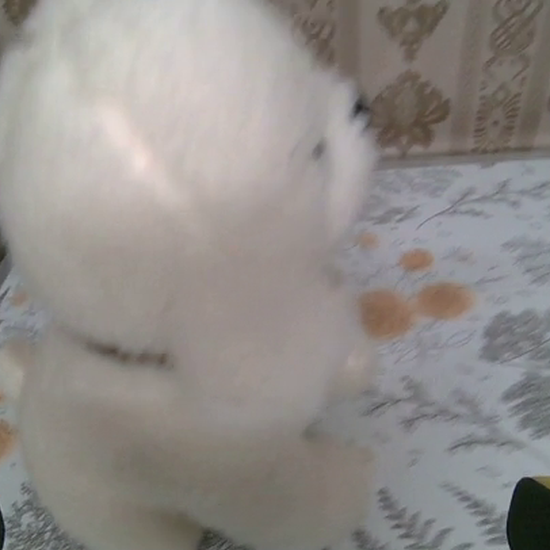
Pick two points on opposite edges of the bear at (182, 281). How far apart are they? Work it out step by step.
True size ≈ 8.9 cm
Endpoints: (26, 281), (339, 281)
Size in the image = 339 − 26 = 313 px
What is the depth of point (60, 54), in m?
0.123
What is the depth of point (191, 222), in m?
0.120
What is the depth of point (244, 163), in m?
0.123
